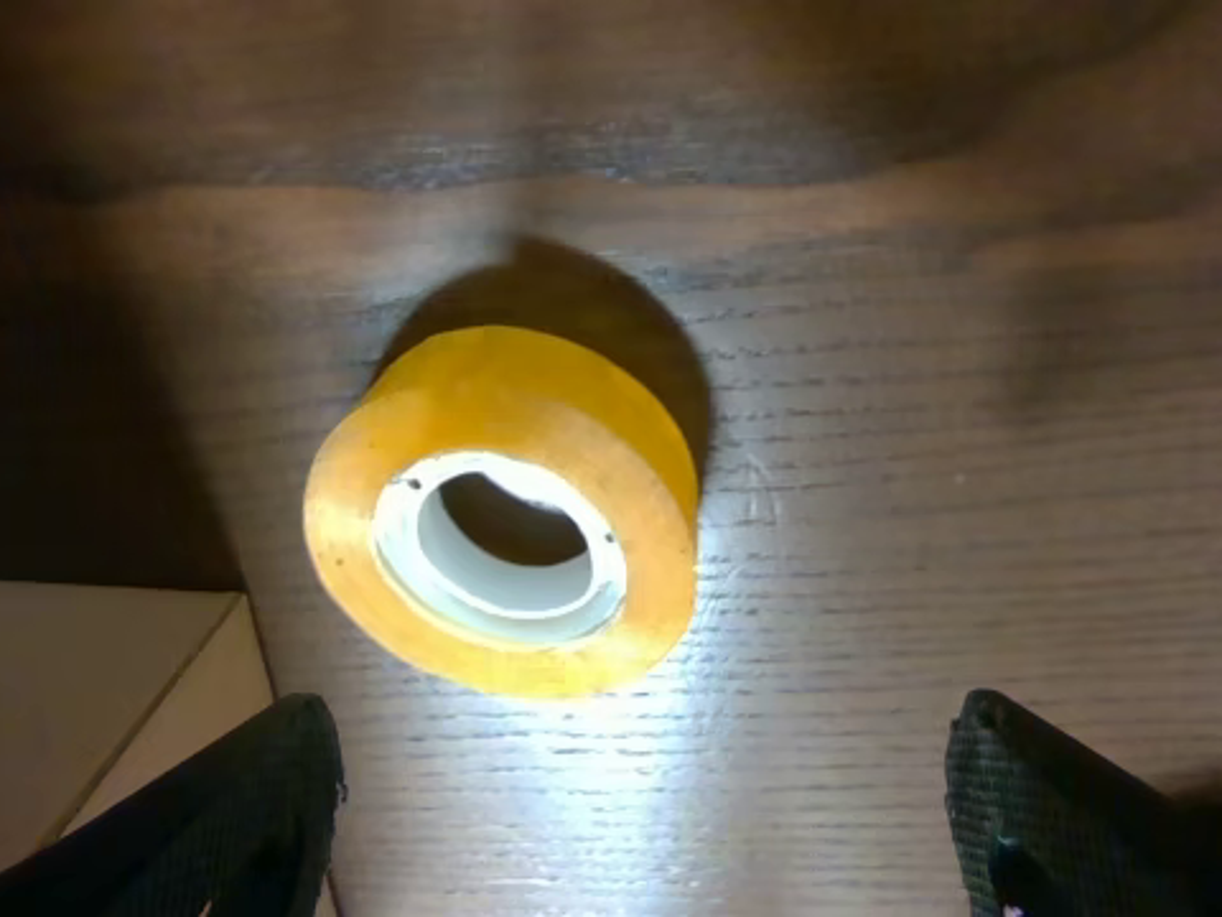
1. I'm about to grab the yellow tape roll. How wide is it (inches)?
2.1 in
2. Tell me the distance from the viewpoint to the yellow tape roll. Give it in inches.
4.2 in
